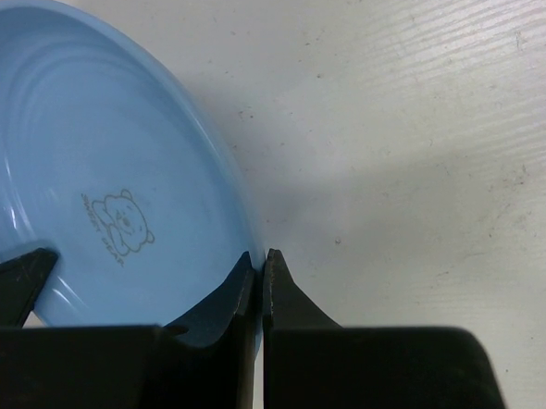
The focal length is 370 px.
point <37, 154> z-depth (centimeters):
19.7
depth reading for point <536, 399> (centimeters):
18.3
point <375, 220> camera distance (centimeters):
19.7
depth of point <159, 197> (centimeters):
17.0
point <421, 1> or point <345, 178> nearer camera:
point <421, 1>
